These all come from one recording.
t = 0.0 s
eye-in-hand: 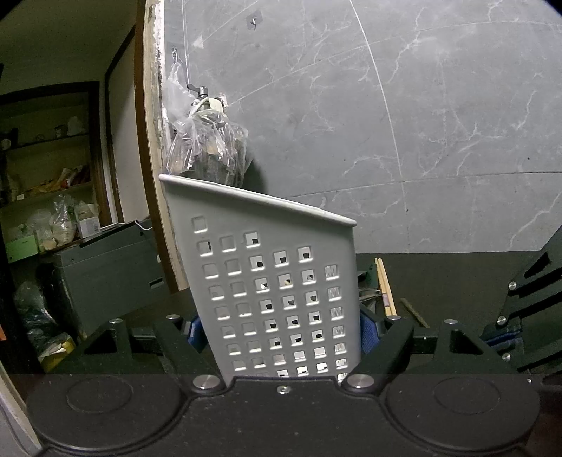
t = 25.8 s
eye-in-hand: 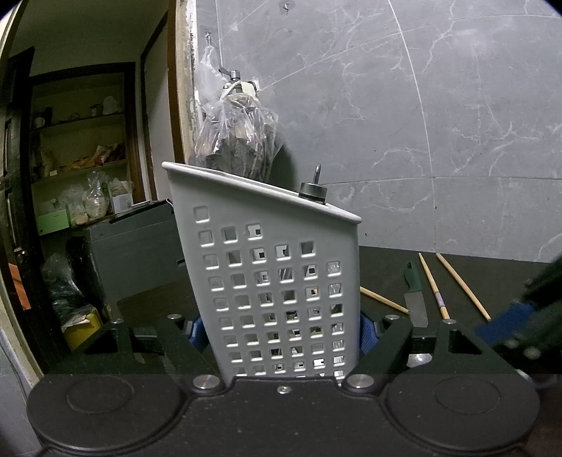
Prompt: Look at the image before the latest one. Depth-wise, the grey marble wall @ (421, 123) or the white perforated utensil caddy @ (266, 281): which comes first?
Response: the white perforated utensil caddy

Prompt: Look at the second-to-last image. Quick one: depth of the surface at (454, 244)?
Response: 0.43 metres

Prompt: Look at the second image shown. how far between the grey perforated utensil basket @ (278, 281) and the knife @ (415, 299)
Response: 0.26 metres

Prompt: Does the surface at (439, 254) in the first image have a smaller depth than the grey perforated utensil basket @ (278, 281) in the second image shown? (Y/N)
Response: N

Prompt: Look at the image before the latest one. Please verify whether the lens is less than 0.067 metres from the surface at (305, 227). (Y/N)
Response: N

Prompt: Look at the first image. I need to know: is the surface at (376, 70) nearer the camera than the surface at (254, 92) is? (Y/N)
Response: Y

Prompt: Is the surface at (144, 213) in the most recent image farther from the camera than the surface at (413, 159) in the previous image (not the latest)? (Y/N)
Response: Y

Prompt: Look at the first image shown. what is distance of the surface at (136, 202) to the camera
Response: 1.30 metres

